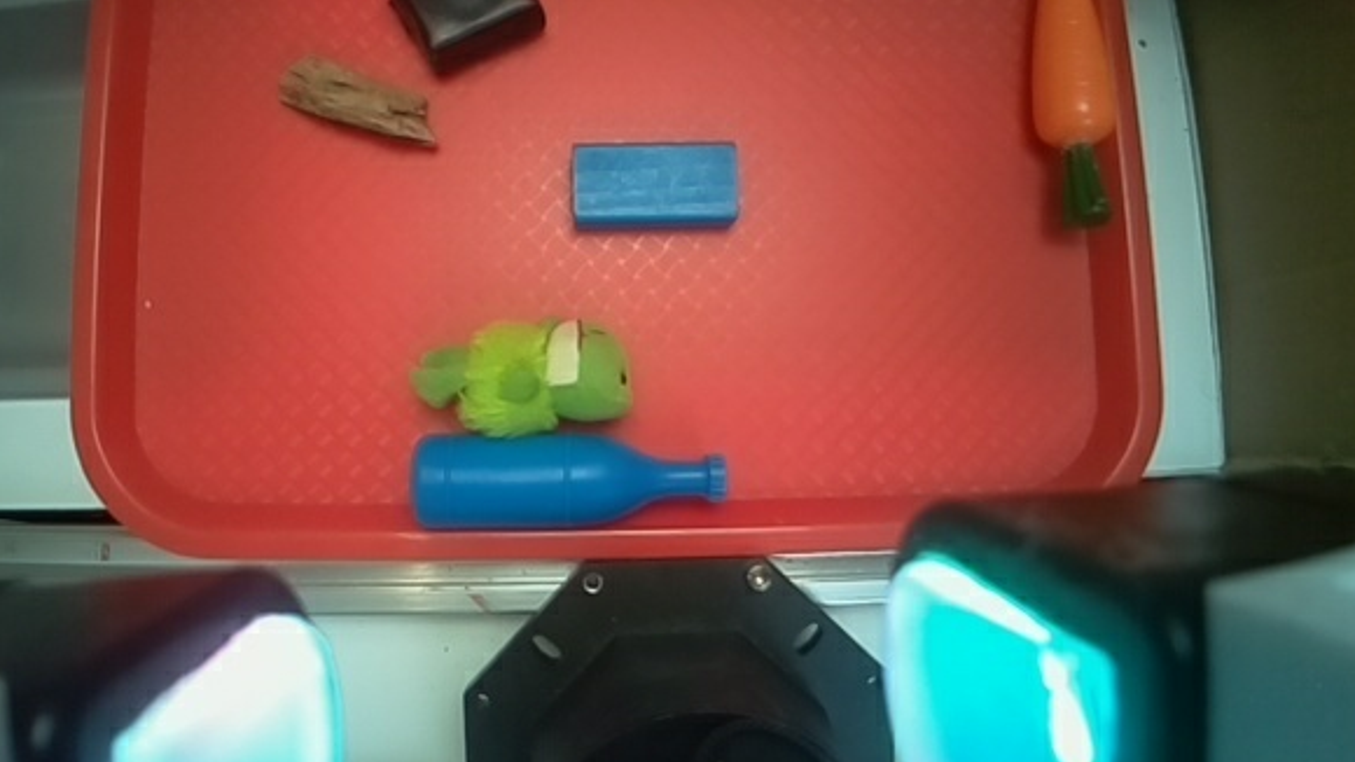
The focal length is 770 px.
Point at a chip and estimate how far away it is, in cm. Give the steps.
Pixel: (360, 99)
Endpoints: (283, 76), (427, 124)
Apparent span = √((427 - 283)² + (124 - 76)²) = 152 px
Physical span ≈ 6.1 cm
Depth = focal length × physical span / apparent span = 770 × 6.1 / 152 = 30.9 cm
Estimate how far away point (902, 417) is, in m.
0.291
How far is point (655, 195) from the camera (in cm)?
29.0
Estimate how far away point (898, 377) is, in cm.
29.3
